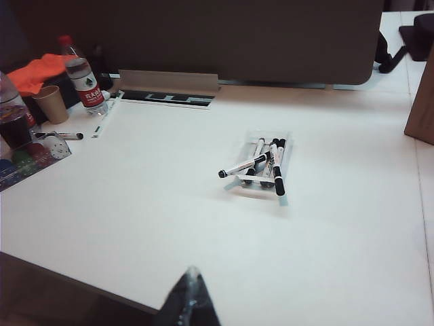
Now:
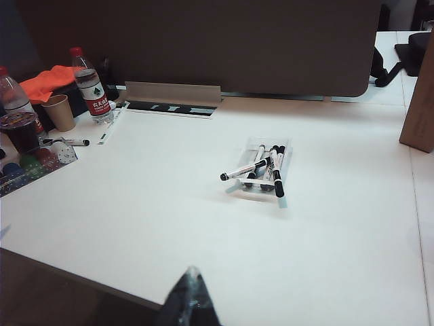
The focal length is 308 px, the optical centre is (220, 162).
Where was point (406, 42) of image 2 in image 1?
[411, 24]
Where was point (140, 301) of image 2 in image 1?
[137, 306]
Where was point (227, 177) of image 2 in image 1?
[225, 174]
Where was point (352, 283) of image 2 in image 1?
[356, 287]
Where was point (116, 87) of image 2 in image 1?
[110, 75]
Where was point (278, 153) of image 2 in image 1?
[278, 147]
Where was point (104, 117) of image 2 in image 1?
[98, 109]
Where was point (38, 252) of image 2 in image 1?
[32, 255]
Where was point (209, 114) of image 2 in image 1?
[207, 104]
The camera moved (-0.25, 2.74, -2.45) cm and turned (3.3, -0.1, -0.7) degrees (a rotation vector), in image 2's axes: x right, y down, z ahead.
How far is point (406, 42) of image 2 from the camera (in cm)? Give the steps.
Match in image 1: (411, 24)
Lens distortion: small
Corrected for the turn = (411, 24) rotated by (-3.3, 0.1, 0.7) degrees = (409, 47)
Parallax in y = 47 - 42 = 5 px, too small to triangulate
Depth ≈ 121.6 cm
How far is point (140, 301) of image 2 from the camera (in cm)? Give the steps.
Match in image 1: (137, 306)
Lens distortion: small
Corrected for the turn = (137, 306) rotated by (-3.3, 0.1, 0.7) degrees = (133, 327)
Parallax in y = 327 - 301 = 26 px
Pixels from centre = 327 - 162 = 165 px
Depth = (focal length · move down - pixels from centre · move ahead) / parallax = (308 · 2.74 - 165 · (-2.45)) / 26 = (843.92 - (-404.25)) / 26 = 1248.17 / 26 = 48.0 cm
